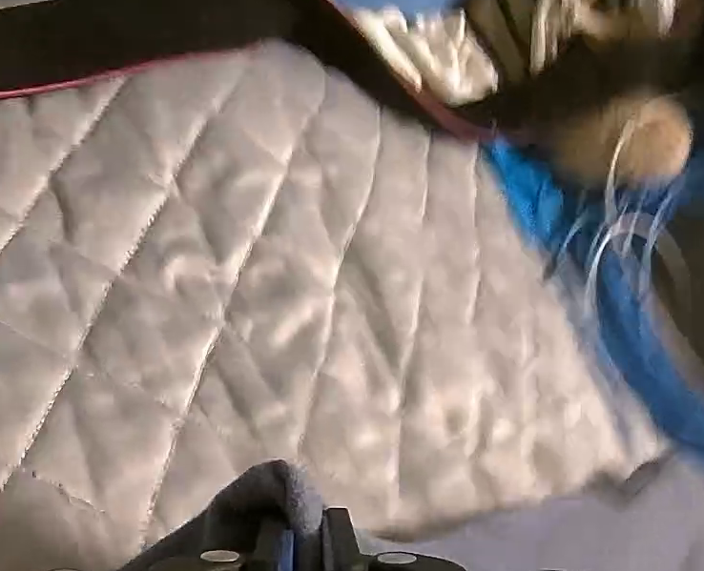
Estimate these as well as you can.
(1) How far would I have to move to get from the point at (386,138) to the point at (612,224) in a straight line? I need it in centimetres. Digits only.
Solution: 20.9
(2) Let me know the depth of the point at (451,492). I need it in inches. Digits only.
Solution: 11.1
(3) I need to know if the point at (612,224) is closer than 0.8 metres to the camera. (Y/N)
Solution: Y
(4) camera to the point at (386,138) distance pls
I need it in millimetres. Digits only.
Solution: 410
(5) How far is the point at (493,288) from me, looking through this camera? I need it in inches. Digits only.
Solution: 16.1
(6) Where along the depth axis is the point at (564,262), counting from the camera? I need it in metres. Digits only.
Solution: 0.496
